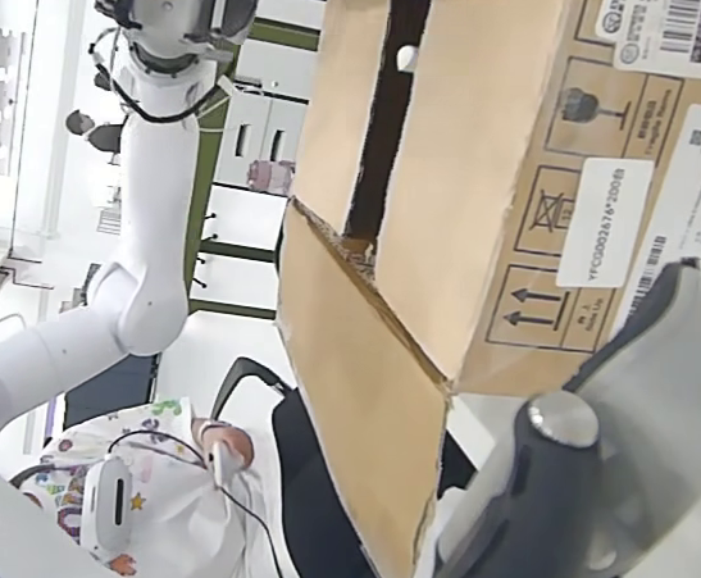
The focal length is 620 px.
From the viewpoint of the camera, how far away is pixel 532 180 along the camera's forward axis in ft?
0.739

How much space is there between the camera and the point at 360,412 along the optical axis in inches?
13.75

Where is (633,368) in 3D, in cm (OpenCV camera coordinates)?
(3.7, 1.0, 8.9)

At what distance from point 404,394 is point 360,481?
7.9 cm

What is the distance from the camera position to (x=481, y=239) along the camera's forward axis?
9.59 inches

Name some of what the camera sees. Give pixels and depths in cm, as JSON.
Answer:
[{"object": "labelled cardboard box", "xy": [531, 7], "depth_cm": 21.7}]

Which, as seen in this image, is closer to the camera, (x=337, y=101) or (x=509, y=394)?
(x=509, y=394)

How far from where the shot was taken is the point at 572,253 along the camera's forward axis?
0.789ft

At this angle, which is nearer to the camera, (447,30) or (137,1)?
(447,30)

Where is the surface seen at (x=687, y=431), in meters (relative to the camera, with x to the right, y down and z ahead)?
(0.043, 0.018, 0.088)

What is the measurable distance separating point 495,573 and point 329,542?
0.986 meters

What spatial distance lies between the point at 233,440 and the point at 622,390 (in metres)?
1.121

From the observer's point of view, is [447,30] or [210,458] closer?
[447,30]

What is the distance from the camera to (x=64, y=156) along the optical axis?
6546mm

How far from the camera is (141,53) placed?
1.685ft

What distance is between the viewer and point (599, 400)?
8.8 cm

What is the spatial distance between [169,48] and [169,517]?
82.7 cm

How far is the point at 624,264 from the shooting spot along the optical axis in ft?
0.811
